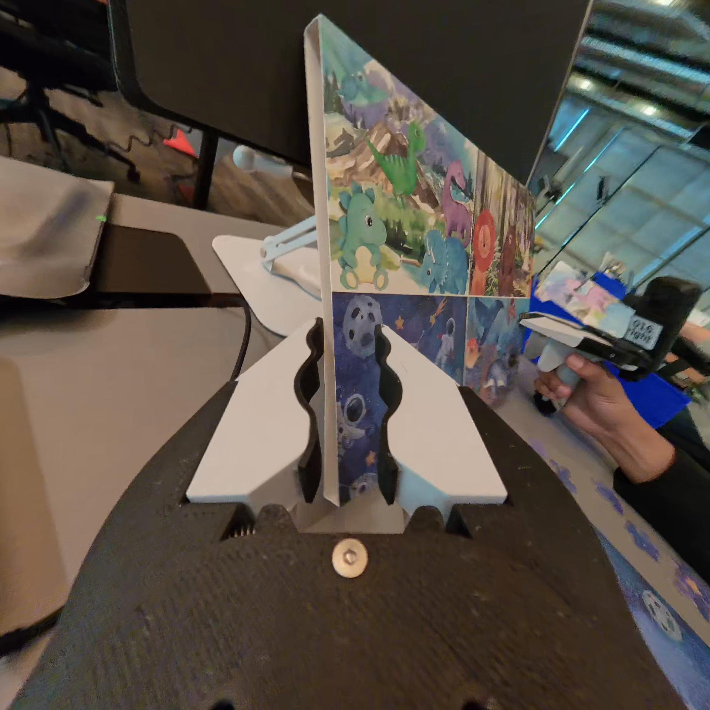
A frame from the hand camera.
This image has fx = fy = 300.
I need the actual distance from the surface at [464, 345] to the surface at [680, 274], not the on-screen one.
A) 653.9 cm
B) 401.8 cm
A
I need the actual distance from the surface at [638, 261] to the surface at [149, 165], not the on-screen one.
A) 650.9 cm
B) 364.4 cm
A
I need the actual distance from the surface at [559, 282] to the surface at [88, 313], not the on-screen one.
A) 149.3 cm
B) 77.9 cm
B
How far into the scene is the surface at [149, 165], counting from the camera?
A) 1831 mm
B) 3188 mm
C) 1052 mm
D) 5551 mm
A
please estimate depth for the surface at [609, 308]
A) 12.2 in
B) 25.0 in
B
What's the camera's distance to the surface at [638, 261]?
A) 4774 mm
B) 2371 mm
A
